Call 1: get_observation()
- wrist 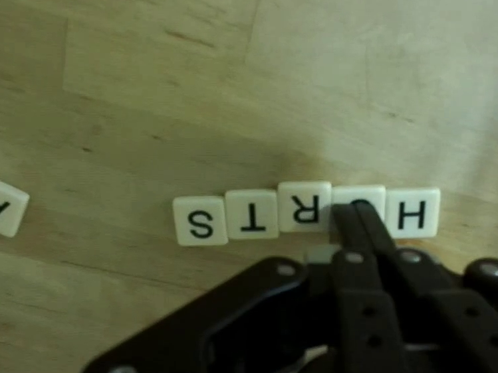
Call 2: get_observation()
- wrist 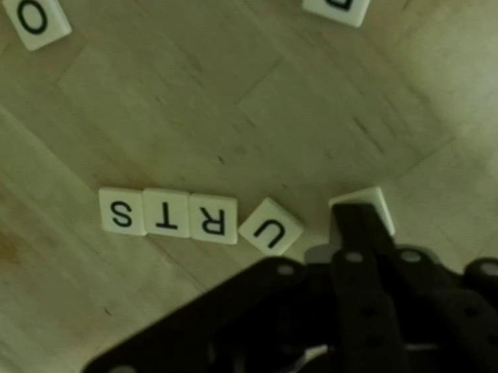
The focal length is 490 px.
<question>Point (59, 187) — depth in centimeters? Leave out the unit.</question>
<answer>20.1</answer>
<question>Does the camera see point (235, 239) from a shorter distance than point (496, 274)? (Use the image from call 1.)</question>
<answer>no</answer>
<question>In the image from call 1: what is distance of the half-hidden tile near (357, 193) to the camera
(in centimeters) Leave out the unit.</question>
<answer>16.9</answer>
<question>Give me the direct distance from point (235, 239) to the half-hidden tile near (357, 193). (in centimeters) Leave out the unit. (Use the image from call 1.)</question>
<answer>4.8</answer>
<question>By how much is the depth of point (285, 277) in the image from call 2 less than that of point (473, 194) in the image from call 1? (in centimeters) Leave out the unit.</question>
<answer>5.3</answer>
